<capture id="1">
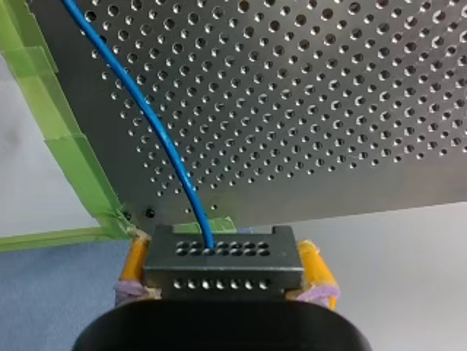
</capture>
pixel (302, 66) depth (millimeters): 370
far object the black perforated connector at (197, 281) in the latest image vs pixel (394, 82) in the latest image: pixel (394, 82) in the latest image
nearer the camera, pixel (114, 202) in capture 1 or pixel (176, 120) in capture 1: pixel (176, 120) in capture 1
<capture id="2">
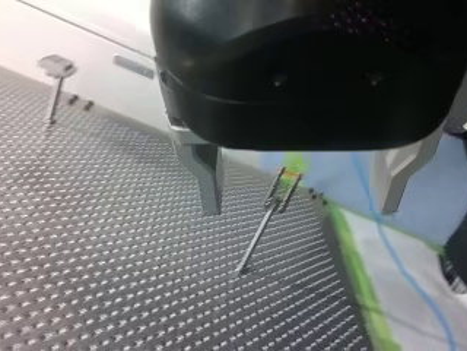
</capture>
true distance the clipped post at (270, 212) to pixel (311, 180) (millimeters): 650
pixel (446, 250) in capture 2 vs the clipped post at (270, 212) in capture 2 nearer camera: clipped post at (270, 212) in capture 2
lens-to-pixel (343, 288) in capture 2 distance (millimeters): 687
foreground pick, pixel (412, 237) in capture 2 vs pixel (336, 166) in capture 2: pixel (412, 237) in capture 2
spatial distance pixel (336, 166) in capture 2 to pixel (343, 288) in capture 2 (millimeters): 616
